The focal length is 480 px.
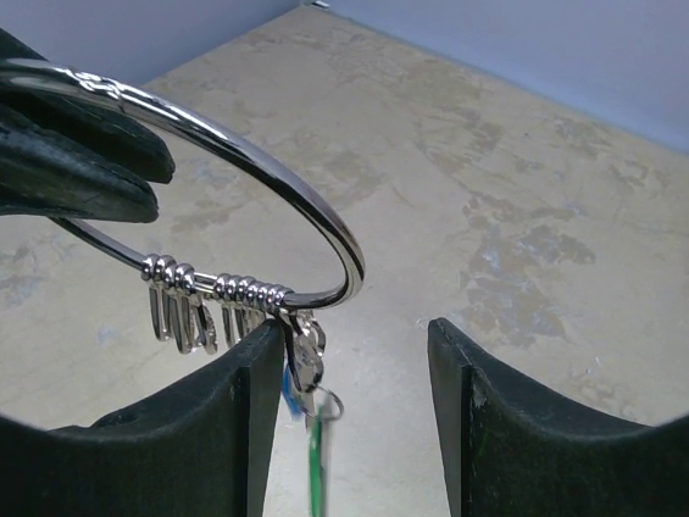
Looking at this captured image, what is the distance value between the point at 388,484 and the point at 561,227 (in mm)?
278

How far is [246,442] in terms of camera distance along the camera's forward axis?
96 millimetres

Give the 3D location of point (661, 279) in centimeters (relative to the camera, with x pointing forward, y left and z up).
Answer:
(39.0, -26.6, -1.8)

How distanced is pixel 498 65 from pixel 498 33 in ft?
0.123

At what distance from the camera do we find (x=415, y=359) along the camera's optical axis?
1.207 ft

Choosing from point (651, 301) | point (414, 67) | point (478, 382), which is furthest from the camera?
point (414, 67)

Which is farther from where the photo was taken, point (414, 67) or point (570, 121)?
point (414, 67)

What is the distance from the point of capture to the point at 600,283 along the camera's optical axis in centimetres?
39.3

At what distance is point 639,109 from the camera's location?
0.525m

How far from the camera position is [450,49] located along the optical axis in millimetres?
663

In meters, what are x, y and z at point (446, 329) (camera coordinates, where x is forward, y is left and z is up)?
(0.129, -0.028, -0.019)

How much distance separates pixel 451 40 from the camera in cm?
65.9

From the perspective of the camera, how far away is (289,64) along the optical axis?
0.672 m

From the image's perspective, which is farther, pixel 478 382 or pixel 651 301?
pixel 651 301

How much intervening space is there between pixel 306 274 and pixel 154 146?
0.336 m

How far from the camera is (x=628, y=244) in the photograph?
416 millimetres

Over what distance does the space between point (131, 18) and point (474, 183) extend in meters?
0.517

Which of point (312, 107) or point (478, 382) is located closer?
point (478, 382)

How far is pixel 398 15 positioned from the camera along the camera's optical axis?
0.705 meters

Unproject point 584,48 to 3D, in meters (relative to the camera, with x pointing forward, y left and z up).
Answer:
(0.535, -0.271, 0.237)

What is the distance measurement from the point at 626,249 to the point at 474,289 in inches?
5.62

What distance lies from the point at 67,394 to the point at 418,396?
27.6cm

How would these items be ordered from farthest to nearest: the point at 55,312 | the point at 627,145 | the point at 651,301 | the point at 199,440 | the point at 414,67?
the point at 414,67 > the point at 627,145 > the point at 55,312 > the point at 651,301 > the point at 199,440
